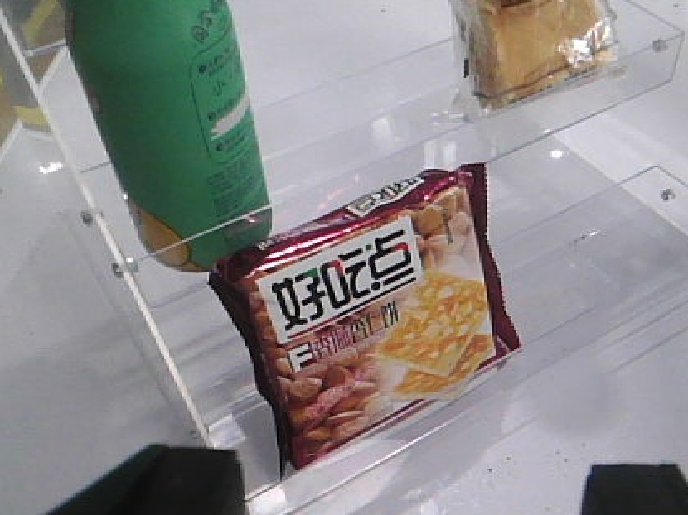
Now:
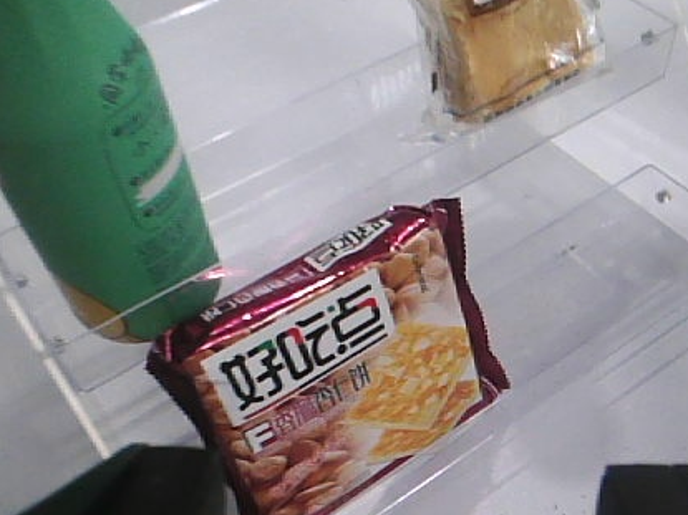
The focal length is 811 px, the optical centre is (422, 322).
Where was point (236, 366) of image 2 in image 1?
[285, 288]
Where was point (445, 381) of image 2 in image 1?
[463, 332]
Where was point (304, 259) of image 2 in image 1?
[346, 207]
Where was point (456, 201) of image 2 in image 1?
[482, 166]
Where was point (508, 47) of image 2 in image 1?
[532, 40]
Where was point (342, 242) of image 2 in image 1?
[380, 194]
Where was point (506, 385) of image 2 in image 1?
[517, 345]
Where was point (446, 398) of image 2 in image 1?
[464, 348]
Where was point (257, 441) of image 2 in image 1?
[298, 361]
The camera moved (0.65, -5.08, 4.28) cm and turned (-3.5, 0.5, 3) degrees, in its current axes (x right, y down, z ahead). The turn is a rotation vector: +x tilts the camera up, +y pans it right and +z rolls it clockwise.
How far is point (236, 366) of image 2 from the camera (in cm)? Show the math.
Same point in image 1: (285, 288)
Lens distortion: small
Corrected for the turn = (285, 288) rotated by (3.5, -0.5, -3) degrees = (274, 246)
Disparity in y = 246 - 366 = -120 px
Pixels from centre = 246 - 322 = -76 px
Depth = (focal length × move down - pixels from centre × move ahead) / disparity = (811 × (-5.08) - (-76) × 4.28) / (-120) = (-4119.88 - (-325.28)) / (-120) = -3794.6 / (-120) = 31.6 cm
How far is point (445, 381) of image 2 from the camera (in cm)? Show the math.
Same point in image 1: (463, 332)
Lens distortion: small
Corrected for the turn = (463, 332) rotated by (3.5, -0.5, -3) degrees = (455, 280)
Disparity in y = 280 - 381 = -101 px
Pixels from centre = 280 - 322 = -42 px
Depth = (focal length × move down - pixels from centre × move ahead) / disparity = (811 × (-5.08) - (-42) × 4.28) / (-101) = (-4119.88 - (-179.76)) / (-101) = -3940.12 / (-101) = 39.0 cm
